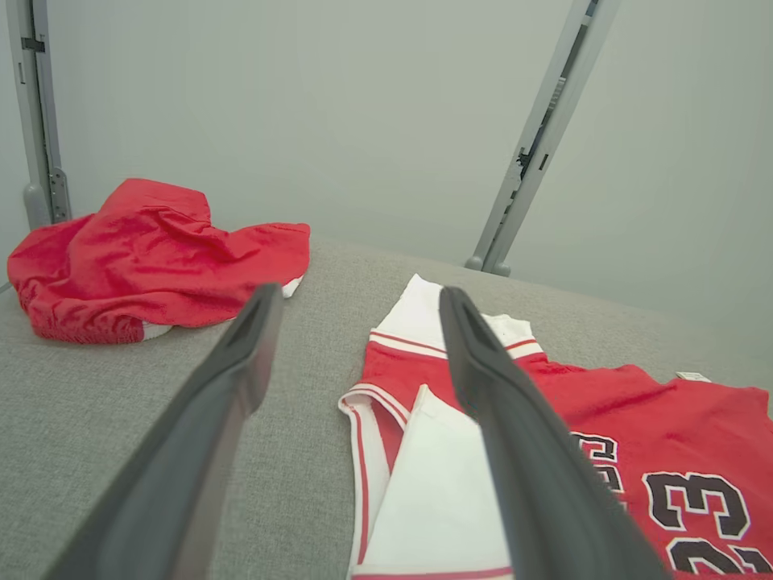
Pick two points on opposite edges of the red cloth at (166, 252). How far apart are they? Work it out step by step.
Real span ≈ 26.5 cm
Edge pixels: (15, 288), (289, 224)
Apparent span = √((289 − 15)² + (288 − 224)²) = 281 px
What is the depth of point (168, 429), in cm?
6.5
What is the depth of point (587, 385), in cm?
33.3
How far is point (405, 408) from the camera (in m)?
0.29
